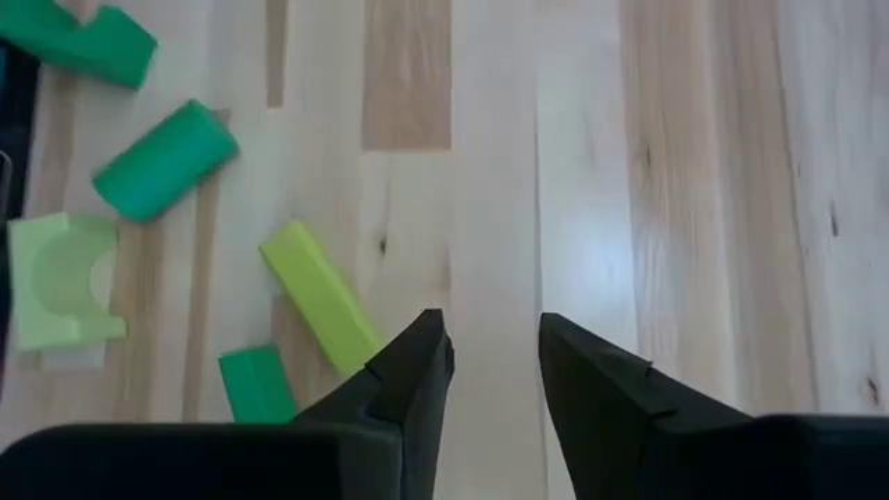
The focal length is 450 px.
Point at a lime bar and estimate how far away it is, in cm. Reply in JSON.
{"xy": [320, 295], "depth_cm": 20.8}
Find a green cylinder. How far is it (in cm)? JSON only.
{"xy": [164, 159], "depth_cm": 21.2}
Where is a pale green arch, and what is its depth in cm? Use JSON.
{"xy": [63, 278], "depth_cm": 21.5}
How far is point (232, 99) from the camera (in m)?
0.241
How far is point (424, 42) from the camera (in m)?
0.237
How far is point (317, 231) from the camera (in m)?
0.228
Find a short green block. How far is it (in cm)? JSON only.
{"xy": [257, 385], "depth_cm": 19.1}
